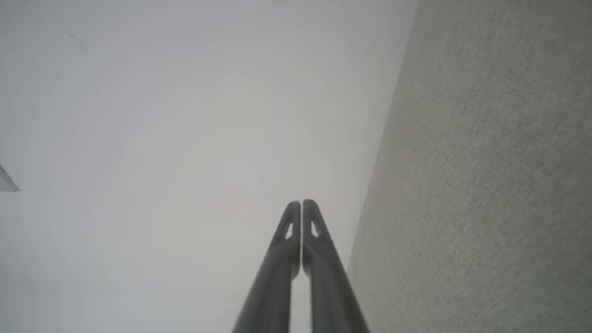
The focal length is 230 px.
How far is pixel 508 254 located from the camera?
0.146 metres

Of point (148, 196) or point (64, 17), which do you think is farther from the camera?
point (148, 196)

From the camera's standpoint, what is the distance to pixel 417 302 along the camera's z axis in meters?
0.250

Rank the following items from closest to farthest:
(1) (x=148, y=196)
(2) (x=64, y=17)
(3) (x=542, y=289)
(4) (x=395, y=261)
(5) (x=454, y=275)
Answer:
1. (3) (x=542, y=289)
2. (5) (x=454, y=275)
3. (4) (x=395, y=261)
4. (2) (x=64, y=17)
5. (1) (x=148, y=196)

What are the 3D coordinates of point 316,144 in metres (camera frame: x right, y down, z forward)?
(0.053, -0.054, 0.589)

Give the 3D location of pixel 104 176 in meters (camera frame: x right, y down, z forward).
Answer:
(-0.494, 0.026, 0.595)

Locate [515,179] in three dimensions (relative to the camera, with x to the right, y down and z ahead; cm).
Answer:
(13.8, 0.9, 14.3)

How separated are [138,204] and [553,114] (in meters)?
0.780

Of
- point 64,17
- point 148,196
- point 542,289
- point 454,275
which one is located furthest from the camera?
point 148,196

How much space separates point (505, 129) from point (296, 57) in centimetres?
44.9

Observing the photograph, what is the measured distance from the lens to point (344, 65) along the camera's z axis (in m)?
0.527

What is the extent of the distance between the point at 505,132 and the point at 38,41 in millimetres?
769

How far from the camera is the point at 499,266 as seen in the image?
15.2cm

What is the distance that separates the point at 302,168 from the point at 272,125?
135 millimetres

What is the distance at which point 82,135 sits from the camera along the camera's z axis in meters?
0.546

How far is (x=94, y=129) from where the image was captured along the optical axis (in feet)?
1.779

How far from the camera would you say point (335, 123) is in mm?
574

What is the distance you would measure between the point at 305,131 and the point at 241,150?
6.47 inches

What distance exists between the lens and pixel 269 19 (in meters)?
0.482

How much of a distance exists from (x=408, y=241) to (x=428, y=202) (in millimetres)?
66

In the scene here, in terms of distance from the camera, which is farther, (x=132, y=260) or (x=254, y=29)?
(x=132, y=260)

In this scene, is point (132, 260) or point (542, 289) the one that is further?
point (132, 260)

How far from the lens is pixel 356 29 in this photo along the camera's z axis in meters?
0.489
